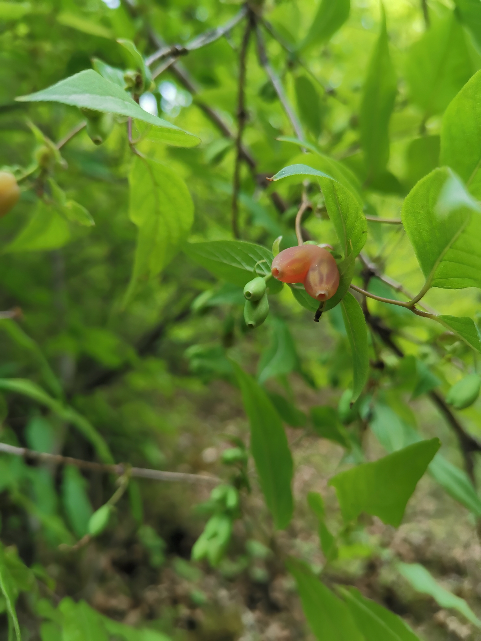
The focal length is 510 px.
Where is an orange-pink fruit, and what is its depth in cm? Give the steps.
Location: (308, 270)
Edge pixels: (276, 256), (339, 283)
Size in the image = √((339 − 276)² + (283 − 256)²) = 69 px
Physical size ≈ 1.6 cm
Distance from the camera = focal length × physical size ÷ size in the image = 510 × 1.6 ÷ 69 = 11.8 cm
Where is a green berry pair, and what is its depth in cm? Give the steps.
Location: (255, 302)
Edge pixels: (253, 328), (257, 276)
Size in the image = √((257 − 253)² + (328 − 276)²) = 52 px
Physical size ≈ 1.3 cm
Distance from the camera = focal length × physical size ÷ size in the image = 510 × 1.3 ÷ 52 = 12.8 cm
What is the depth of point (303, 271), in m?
0.12
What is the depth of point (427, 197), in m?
0.11
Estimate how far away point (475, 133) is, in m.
0.13
